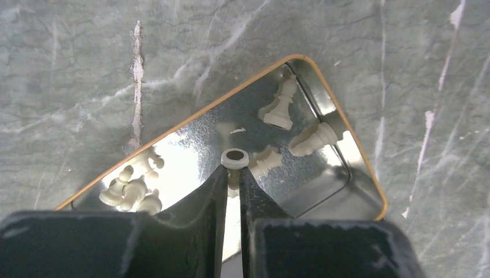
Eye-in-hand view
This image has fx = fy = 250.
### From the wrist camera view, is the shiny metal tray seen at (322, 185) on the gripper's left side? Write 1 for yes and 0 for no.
0

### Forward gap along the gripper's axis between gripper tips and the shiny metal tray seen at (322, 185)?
That'd be 17 mm.

